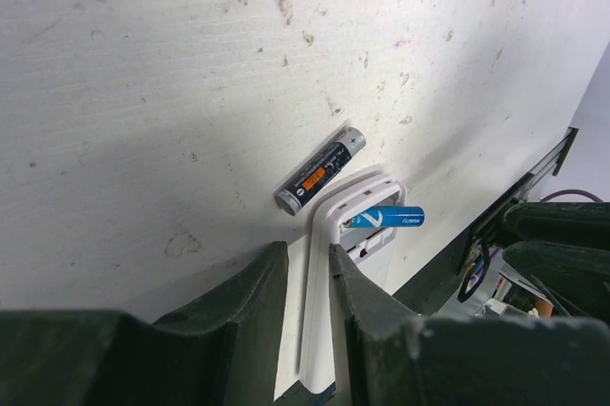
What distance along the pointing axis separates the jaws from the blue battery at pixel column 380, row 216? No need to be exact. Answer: approximately 0.02 meters
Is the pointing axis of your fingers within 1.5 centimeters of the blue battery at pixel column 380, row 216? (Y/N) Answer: N
